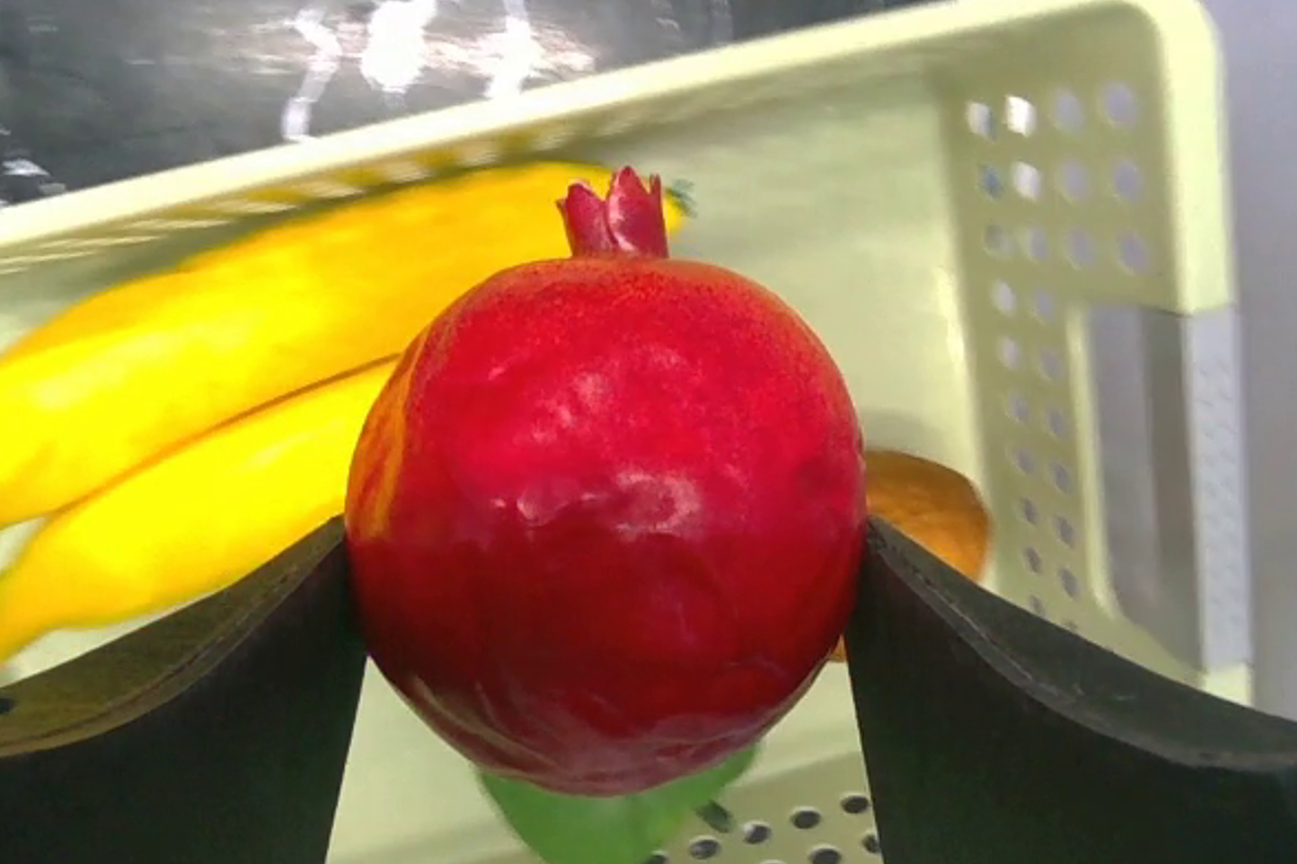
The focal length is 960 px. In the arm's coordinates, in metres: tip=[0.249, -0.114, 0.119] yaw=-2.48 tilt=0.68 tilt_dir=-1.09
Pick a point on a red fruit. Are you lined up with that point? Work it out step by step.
Red fruit: at (608, 496)
Where the gripper would land if lowered straight down: (608, 530)
Error right in the picture ≈ -0.007 m
Error up in the picture ≈ 0.019 m
Picture right, in the arm's axes = (cos(yaw), sin(yaw)) = (cos(-2.48), sin(-2.48)) = (-0.789, -0.614)
Picture up, in the arm's axes = (-sin(yaw), cos(yaw)) = (0.614, -0.789)
Move = error right * picture right + error up * picture up = -0.007 * (-0.789, -0.614) + 0.019 * (0.614, -0.789) = (0.017, -0.011) m
New position = tip + move = (0.249, -0.114) + (0.017, -0.011) = (0.266, -0.125) m
Length of the move = sqrt(0.017^2 + (-0.011)^2) = 0.02025 m
Lined up (within 0.02 m)? 0.02025 >= 0.02, so no
